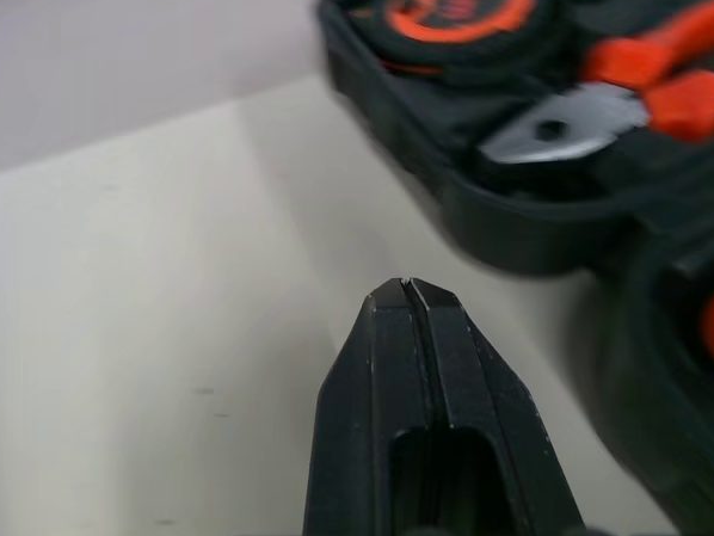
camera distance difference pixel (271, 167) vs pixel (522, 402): 8.9 cm.
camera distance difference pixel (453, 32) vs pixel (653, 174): 3.5 cm.
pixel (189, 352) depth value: 11.5 cm.
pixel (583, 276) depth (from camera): 12.4 cm.
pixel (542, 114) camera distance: 11.9 cm.
